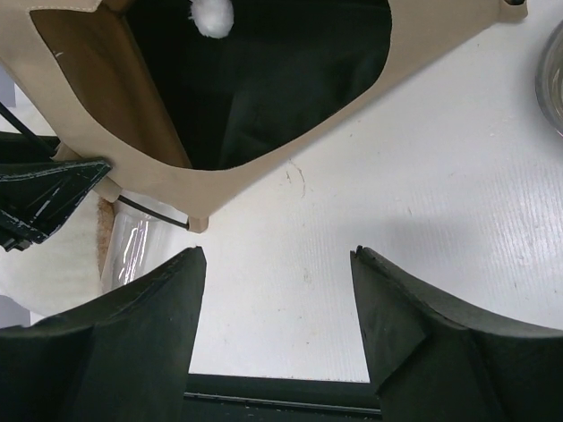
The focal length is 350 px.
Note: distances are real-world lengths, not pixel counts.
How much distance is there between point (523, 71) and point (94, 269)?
567 millimetres

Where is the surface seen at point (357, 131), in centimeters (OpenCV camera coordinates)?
(8.6, -8.9, 39.7)

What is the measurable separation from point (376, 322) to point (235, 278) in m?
0.36

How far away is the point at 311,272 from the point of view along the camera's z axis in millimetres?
410

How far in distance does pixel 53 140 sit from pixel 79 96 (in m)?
0.06

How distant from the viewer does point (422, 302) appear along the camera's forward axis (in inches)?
3.41

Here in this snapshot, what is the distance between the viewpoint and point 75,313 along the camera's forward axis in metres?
0.08

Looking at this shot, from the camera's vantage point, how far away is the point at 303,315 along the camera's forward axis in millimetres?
410

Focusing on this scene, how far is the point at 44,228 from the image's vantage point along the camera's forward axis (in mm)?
292

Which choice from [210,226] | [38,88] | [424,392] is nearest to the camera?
[424,392]

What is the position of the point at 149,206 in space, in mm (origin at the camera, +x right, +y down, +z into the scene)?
(-186, -6, 495)

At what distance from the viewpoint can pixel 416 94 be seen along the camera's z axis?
0.37m

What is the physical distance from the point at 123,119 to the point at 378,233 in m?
0.29

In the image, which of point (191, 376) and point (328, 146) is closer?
point (328, 146)

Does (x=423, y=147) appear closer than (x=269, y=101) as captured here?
Yes

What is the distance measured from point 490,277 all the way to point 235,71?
370 millimetres

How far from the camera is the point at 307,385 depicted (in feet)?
1.33

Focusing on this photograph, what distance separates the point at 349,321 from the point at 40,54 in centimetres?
37.0

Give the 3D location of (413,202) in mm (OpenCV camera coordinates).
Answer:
(137, -9, 366)

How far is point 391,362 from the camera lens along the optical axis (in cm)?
9.7

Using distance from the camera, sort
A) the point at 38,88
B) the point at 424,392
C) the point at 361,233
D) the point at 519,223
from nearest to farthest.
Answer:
the point at 424,392
the point at 38,88
the point at 519,223
the point at 361,233

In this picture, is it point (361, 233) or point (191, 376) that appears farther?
point (191, 376)

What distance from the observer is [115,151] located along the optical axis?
0.32 m
